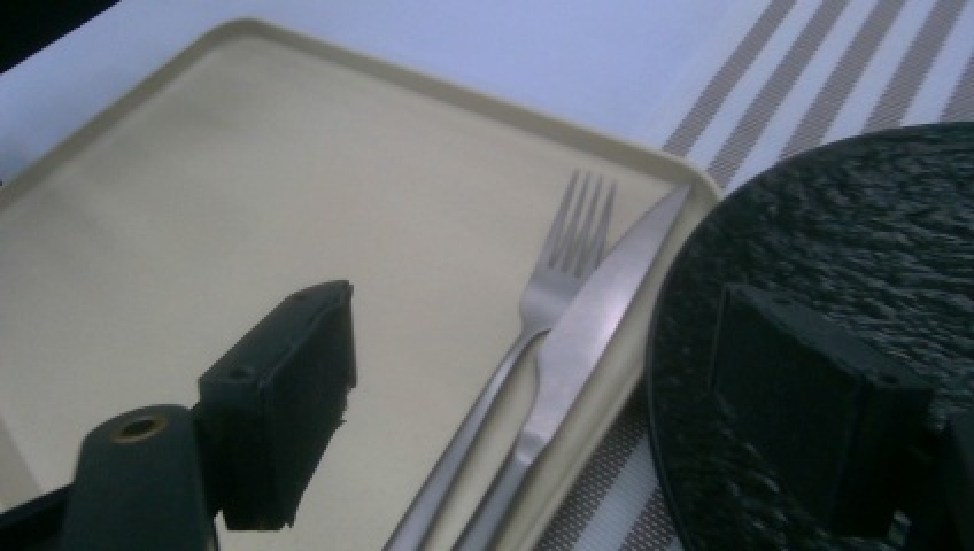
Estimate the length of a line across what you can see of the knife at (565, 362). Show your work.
Actual size ≈ 2.0 cm
Opposite edges: (540, 348), (588, 375)
Size in pixels = √((588 - 540)² + (375 - 348)²) = 55 px
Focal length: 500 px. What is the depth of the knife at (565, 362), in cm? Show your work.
Distance from the camera = focal length · actual size / size in pixels = 500 · 2.0 / 55 = 18.2 cm
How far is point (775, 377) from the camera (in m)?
0.078
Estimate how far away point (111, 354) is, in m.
0.235
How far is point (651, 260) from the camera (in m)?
0.196
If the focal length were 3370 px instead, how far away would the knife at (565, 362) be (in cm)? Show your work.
Distance from the camera = focal length · actual size / size in pixels = 3370 · 2.0 / 55 = 122.5 cm
